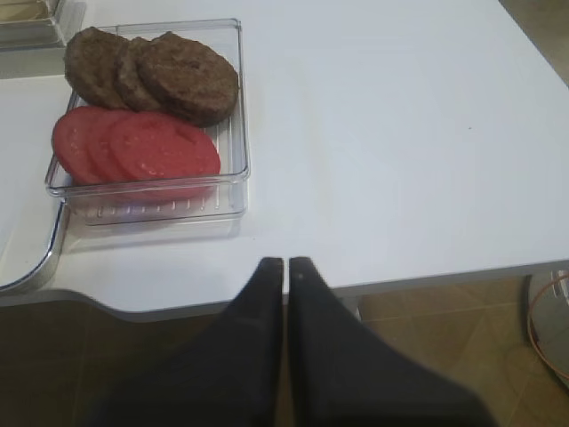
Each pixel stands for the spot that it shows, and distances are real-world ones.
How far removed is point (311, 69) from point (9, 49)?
0.947 ft

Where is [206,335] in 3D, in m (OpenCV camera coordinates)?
(-0.014, 0.024, 0.076)

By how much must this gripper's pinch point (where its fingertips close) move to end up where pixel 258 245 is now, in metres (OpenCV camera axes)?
(-0.020, 0.008, 0.192)

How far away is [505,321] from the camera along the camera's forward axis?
110.7 centimetres

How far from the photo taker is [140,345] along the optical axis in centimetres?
103.9

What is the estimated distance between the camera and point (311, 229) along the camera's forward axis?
0.323 m

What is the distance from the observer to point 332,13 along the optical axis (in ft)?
1.652

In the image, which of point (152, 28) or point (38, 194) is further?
point (152, 28)

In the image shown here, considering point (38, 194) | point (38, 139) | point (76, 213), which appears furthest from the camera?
point (38, 139)

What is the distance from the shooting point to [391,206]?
33.6 centimetres

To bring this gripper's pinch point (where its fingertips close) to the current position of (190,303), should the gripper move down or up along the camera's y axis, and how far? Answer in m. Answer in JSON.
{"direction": "down", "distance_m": 0.043}

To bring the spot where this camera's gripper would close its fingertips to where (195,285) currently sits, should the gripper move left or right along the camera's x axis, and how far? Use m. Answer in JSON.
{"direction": "left", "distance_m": 0.062}

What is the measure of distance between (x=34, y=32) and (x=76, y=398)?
2.796 ft

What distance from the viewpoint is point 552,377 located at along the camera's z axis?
40.33 inches

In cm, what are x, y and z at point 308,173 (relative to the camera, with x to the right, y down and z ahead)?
(1.8, -2.1, 35.6)

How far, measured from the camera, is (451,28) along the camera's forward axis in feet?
1.589

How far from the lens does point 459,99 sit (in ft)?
1.351

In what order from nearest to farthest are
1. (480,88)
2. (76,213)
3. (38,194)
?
(76,213), (38,194), (480,88)

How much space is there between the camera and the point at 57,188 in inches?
11.02

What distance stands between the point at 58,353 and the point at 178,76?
36.53 inches

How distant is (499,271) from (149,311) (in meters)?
0.241

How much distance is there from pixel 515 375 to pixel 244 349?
1.169 metres

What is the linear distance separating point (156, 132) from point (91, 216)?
79 mm

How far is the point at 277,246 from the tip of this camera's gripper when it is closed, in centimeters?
19.2

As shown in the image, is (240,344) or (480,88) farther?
(480,88)

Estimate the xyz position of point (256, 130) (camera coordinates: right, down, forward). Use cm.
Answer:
(-2.7, -6.2, 38.7)

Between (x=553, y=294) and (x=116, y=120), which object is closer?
(x=116, y=120)
